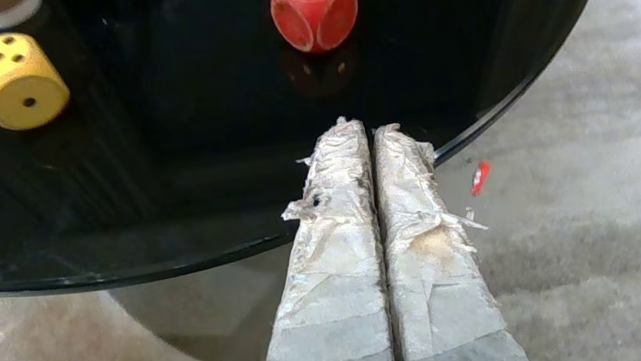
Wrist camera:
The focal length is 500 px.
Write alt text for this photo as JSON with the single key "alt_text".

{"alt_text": "Two tape-wrapped gripper fingers reach over a glossy black surface with a curved edge, with a yellow die on the left and a red object at the top."}

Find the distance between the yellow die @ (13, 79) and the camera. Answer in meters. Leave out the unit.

0.329

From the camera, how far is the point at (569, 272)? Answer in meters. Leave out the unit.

0.707

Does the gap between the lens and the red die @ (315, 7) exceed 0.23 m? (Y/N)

Y

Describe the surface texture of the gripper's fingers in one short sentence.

They are wrapped in pale, worn tape that is wrinkled, torn and frayed towards the tips.

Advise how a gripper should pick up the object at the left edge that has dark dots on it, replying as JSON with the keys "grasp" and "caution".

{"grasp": "Close the jaws gently on two opposite flat faces", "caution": "Avoid pushing it, as it could slide on the smooth surface"}

